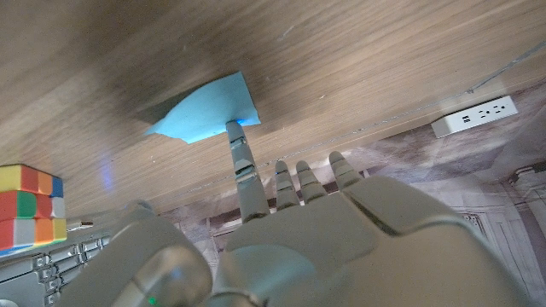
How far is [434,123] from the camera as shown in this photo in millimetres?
573

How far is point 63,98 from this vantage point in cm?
9.4

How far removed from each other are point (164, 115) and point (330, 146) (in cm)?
41.0

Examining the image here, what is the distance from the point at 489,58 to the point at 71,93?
14.19 inches

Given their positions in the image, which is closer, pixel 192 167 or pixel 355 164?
pixel 192 167

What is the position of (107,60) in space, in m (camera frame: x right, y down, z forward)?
(-0.069, -0.039, 0.081)

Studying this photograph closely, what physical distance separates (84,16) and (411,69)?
8.87 inches

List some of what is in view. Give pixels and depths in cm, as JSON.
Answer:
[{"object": "sticky note", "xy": [205, 111], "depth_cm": 13.7}]

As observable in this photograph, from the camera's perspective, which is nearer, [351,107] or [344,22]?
[344,22]

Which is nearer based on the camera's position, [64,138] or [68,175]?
[64,138]

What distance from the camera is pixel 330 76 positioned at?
0.146 metres

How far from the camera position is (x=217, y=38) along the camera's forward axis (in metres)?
0.086

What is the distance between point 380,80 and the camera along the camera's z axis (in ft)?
0.591

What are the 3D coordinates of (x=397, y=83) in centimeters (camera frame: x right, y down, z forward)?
(13.5, -7.2, 20.0)

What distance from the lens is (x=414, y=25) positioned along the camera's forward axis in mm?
115

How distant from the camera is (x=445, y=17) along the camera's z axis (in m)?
0.116

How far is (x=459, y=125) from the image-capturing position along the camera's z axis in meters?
0.510

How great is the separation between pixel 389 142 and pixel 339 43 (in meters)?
0.633
